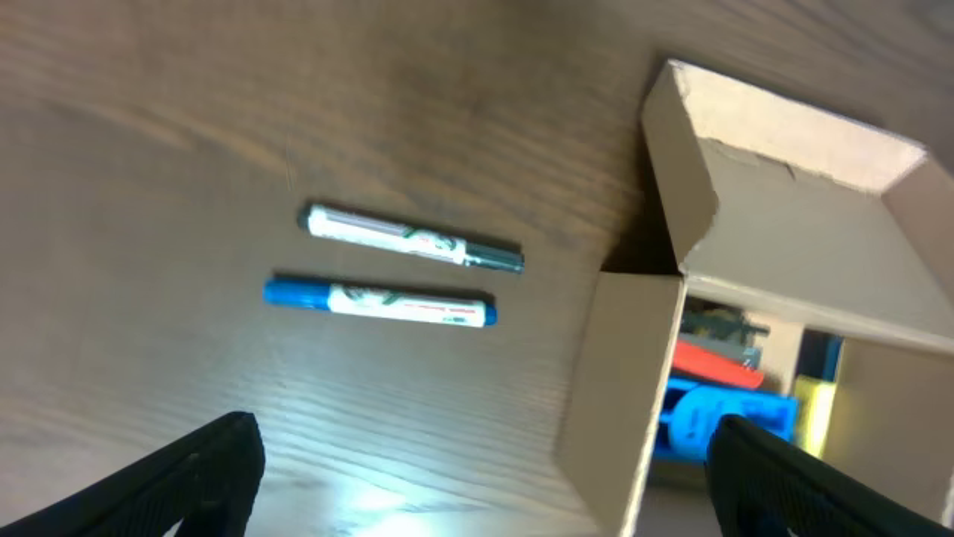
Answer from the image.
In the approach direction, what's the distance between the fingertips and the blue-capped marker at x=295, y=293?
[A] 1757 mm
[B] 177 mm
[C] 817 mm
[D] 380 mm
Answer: B
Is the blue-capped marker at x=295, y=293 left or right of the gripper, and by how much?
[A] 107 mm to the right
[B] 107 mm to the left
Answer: B
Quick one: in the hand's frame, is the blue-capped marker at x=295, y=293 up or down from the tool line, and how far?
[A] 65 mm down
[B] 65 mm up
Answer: A
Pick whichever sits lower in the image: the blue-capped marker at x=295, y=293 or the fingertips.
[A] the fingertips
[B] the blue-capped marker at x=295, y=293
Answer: A
